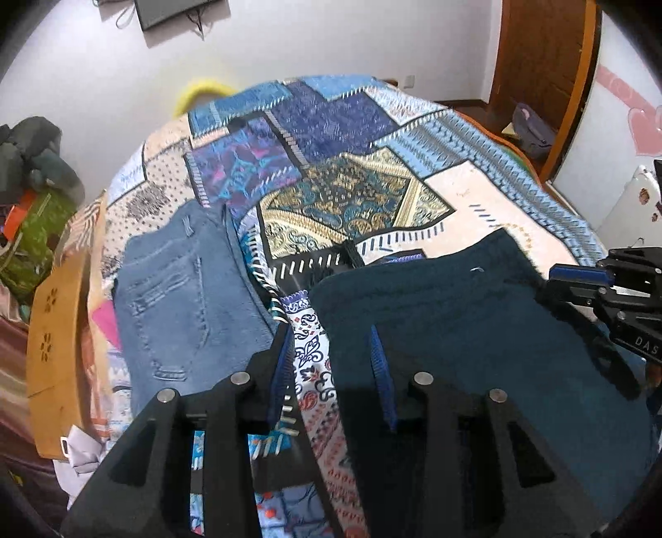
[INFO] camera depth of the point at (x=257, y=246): 27 cm
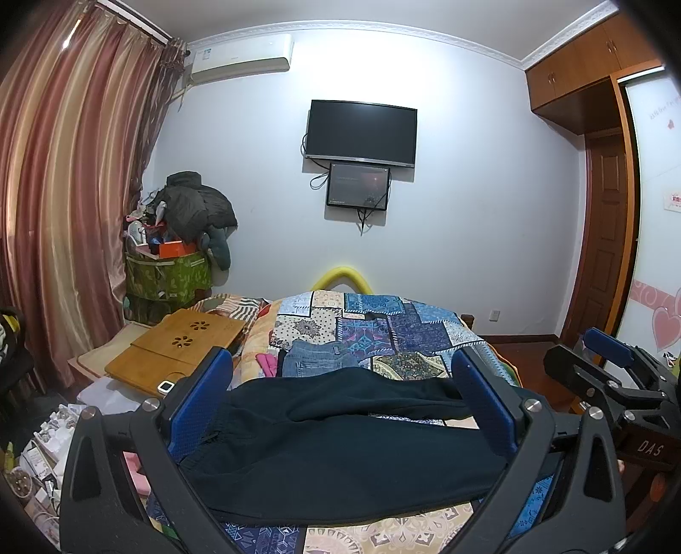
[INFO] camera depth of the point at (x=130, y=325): 103 cm
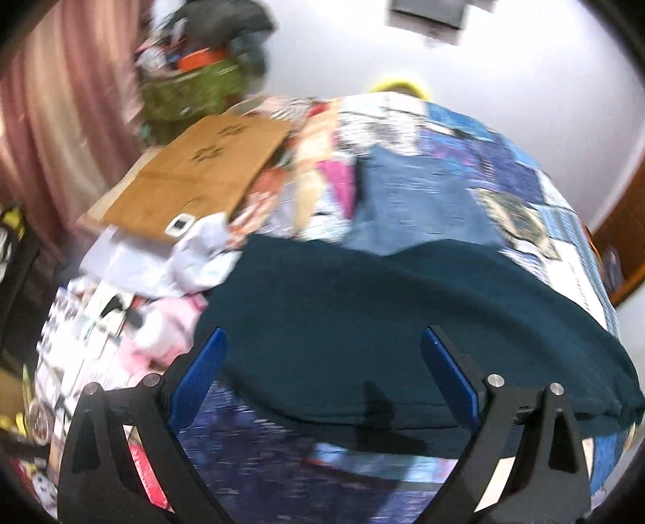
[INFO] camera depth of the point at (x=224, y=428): 18 cm
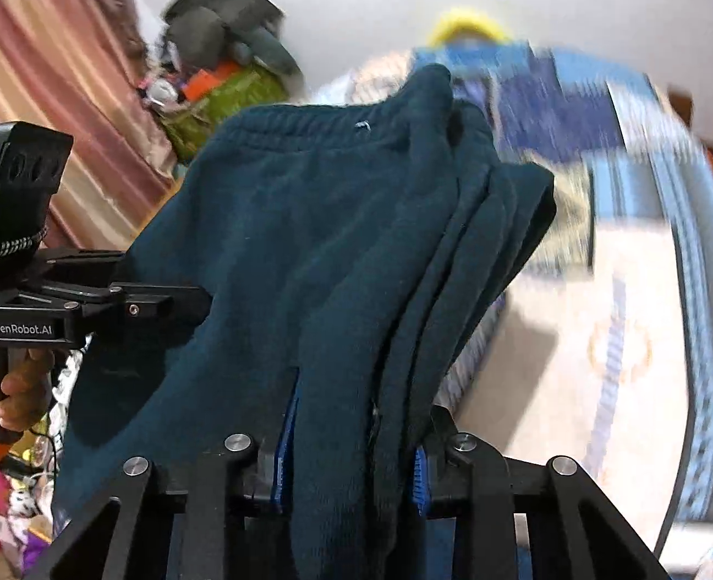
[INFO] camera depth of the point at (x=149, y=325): 13 cm
